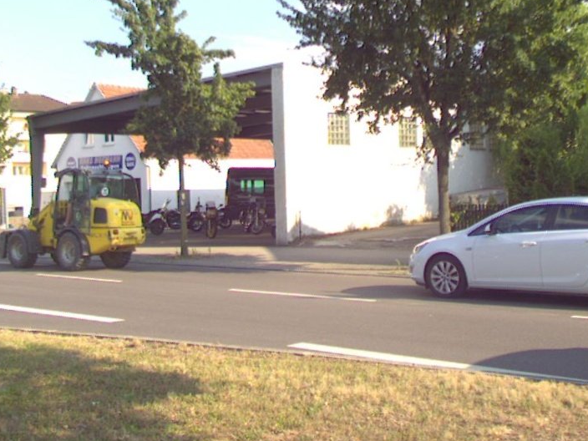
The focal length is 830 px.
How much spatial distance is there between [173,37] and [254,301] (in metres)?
10.3

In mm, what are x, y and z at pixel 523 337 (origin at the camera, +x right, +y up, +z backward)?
(2451, -1204, -8929)

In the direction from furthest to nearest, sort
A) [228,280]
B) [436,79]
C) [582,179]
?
[582,179], [436,79], [228,280]

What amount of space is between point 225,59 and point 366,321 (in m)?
13.1

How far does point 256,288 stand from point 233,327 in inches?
203

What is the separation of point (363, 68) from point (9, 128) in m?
18.8

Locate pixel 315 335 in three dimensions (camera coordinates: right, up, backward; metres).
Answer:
(0.24, -1.24, -9.33)

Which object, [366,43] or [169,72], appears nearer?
[366,43]

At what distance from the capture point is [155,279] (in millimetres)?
17444

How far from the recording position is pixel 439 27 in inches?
626

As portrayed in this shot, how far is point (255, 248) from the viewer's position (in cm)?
2549

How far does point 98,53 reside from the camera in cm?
2141

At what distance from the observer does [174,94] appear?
21.8 m

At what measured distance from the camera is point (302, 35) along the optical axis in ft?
56.5

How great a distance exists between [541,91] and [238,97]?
861 cm

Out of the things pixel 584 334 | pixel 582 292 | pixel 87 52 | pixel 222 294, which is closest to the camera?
pixel 584 334

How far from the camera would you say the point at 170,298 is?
13464 mm

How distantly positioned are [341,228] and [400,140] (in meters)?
4.07

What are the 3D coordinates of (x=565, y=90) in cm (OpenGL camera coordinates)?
(508, 236, -1555)

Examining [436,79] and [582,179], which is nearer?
[436,79]

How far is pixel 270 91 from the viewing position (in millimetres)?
28776

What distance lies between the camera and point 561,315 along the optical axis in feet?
35.2

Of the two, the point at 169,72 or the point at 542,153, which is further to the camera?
the point at 542,153
